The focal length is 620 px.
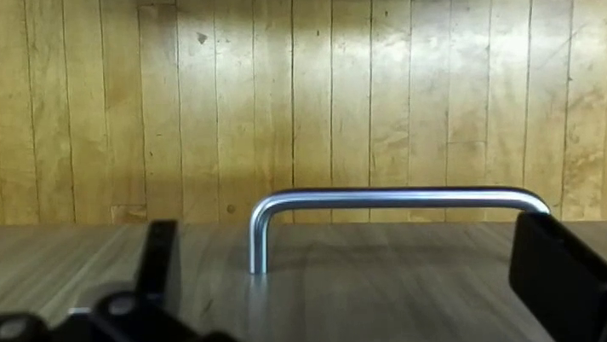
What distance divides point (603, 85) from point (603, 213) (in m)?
0.193

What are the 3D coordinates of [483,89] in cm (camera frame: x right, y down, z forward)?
(26.5, -12.2, 97.2)

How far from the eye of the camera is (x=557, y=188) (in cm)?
100.2

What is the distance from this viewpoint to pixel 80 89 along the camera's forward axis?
0.920m

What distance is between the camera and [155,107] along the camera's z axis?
93.4 centimetres

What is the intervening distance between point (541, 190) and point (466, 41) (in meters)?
0.255

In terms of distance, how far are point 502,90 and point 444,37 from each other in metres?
0.118

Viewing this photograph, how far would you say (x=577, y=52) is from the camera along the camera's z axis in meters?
0.974

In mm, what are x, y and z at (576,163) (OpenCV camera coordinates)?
(406, -11, 998)

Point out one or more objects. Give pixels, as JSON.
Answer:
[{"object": "metal handle", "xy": [402, 197]}]

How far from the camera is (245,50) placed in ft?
3.069

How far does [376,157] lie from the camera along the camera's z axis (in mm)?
975

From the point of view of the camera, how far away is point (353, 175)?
97.6 centimetres

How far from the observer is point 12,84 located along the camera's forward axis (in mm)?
909

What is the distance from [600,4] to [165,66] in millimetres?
640
